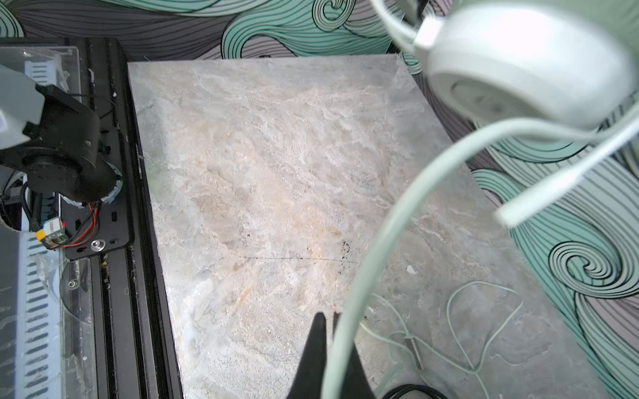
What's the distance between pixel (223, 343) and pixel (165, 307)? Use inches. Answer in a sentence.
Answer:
As the crow flies, pixel (223, 343) to pixel (165, 307) is 3.8 inches.
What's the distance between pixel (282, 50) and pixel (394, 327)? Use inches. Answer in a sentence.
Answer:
As the crow flies, pixel (282, 50) to pixel (394, 327) is 26.6 inches.
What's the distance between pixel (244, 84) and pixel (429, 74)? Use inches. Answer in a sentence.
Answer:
As the crow flies, pixel (244, 84) to pixel (429, 74) is 18.6 inches.
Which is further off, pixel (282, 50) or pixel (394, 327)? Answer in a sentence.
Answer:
Between pixel (282, 50) and pixel (394, 327), the object deeper in the scene is pixel (282, 50).
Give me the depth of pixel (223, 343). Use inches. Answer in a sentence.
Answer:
The camera sees pixel (223, 343) at a depth of 12.6 inches.
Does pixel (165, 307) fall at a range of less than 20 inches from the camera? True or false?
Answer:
True
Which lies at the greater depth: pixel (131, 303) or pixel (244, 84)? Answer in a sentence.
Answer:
In this photo, of pixel (131, 303) and pixel (244, 84), the more distant one is pixel (244, 84).
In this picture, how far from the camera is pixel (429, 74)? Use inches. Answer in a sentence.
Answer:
The distance from the camera to pixel (429, 74) is 5.7 inches.
